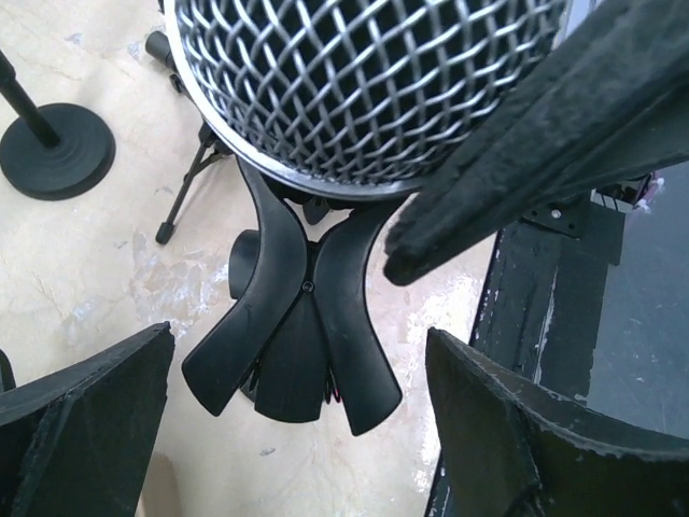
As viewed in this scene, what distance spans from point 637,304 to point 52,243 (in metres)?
0.577

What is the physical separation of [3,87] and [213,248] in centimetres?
21.6

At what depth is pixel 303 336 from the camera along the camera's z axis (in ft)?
0.442

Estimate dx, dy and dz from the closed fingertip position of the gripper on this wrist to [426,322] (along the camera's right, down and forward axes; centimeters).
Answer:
(9.3, 3.6, 29.8)

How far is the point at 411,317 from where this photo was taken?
445 mm

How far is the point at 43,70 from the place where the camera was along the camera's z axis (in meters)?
0.500

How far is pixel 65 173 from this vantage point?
441 millimetres

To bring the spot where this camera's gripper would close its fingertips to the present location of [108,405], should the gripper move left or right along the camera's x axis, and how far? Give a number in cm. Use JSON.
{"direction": "left", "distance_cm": 3.7}

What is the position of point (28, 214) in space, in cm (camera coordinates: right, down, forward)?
(-30.9, -4.3, 43.6)

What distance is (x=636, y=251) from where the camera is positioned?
1.613 ft

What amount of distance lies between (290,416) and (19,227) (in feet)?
1.398

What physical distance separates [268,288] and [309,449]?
0.991 feet

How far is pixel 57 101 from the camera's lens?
1.598ft

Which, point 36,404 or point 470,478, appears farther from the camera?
point 470,478

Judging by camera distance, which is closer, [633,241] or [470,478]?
[470,478]

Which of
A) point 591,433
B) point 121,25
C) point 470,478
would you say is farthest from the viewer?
point 121,25

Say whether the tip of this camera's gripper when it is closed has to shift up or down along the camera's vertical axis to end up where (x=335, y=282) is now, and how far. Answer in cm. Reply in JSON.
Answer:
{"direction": "up", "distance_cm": 1.9}

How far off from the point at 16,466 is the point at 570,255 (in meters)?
0.500

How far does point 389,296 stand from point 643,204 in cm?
30.5

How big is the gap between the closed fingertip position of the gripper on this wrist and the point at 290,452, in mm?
280

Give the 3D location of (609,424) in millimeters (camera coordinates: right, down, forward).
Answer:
(45, 28, 80)

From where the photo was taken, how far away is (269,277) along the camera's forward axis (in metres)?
0.131

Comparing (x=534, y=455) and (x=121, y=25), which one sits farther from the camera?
(x=121, y=25)

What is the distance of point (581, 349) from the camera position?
0.445 meters

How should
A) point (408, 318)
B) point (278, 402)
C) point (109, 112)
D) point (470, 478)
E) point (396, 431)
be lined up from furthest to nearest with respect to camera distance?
point (109, 112) > point (408, 318) > point (396, 431) > point (278, 402) > point (470, 478)

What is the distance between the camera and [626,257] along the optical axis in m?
0.487

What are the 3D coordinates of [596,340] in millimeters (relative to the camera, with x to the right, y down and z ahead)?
(241, 79, 450)
